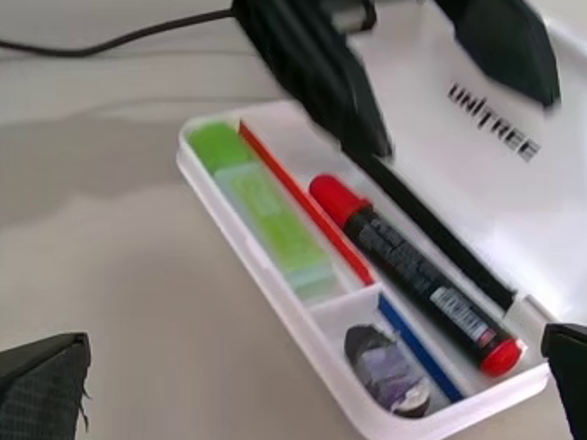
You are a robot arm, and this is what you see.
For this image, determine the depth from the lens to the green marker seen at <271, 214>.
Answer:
It's 31.2cm away.
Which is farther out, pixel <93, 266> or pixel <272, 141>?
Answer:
Pixel <272, 141> is farther.
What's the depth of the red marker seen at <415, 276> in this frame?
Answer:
About 28.9cm from the camera.
